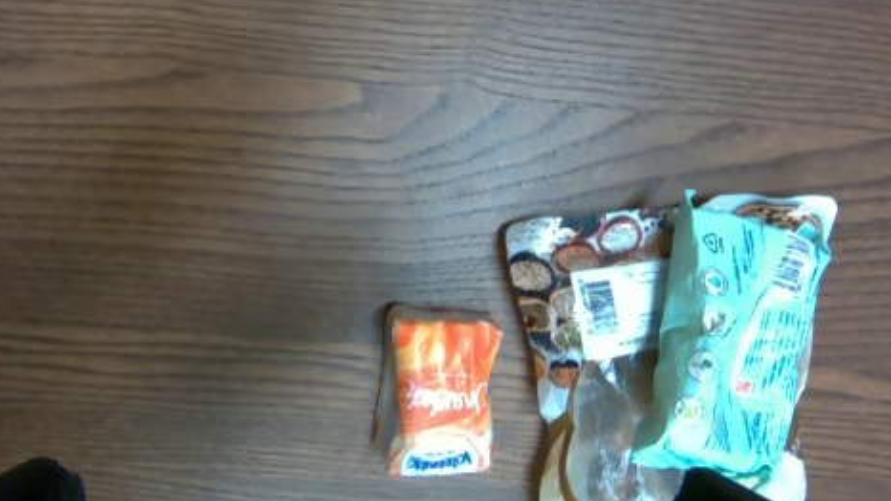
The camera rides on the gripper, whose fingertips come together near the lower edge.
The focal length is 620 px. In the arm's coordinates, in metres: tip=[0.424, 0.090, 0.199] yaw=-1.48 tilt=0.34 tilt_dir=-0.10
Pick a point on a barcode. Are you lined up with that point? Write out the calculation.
Barcode: at (796, 257)
Where the gripper would land: (339, 293)
Offset right in the picture ≈ 0.199 m
Offset up in the picture ≈ 0.022 m
Picture right, in the arm's axes = (cos(yaw), sin(yaw)) = (cos(-1.48), sin(-1.48)) = (0.091, -0.996)
Picture up, in the arm's axes = (-sin(yaw), cos(yaw)) = (0.996, 0.091)
Move = offset right × picture right + offset up × picture up = 0.199 × (0.091, -0.996) + 0.022 × (0.996, 0.091) = (0.040, -0.196) m
New position = tip + move = (0.424, 0.090) + (0.040, -0.196) = (0.464, -0.106) m
Length of the move = √(0.040² + (-0.196)²) = 0.200 m
Lined up (within 0.02 m)? 0.200 ≥ 0.02, so no
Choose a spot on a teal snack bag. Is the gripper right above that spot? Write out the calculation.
Teal snack bag: at (748, 253)
Where the gripper would land: (339, 293)
Offset right in the picture ≈ 0.173 m
Offset up in the picture ≈ 0.024 m
Picture right, in the arm's axes = (cos(yaw), sin(yaw)) = (cos(-1.48), sin(-1.48)) = (0.091, -0.996)
Picture up, in the arm's axes = (-sin(yaw), cos(yaw)) = (0.996, 0.091)
Move = offset right × picture right + offset up × picture up = 0.173 × (0.091, -0.996) + 0.024 × (0.996, 0.091) = (0.040, -0.170) m
New position = tip + move = (0.424, 0.090) + (0.040, -0.170) = (0.464, -0.080) m
Length of the move = √(0.040² + (-0.170)²) = 0.175 m
Lined up (within 0.02 m)? 0.175 ≥ 0.02, so no
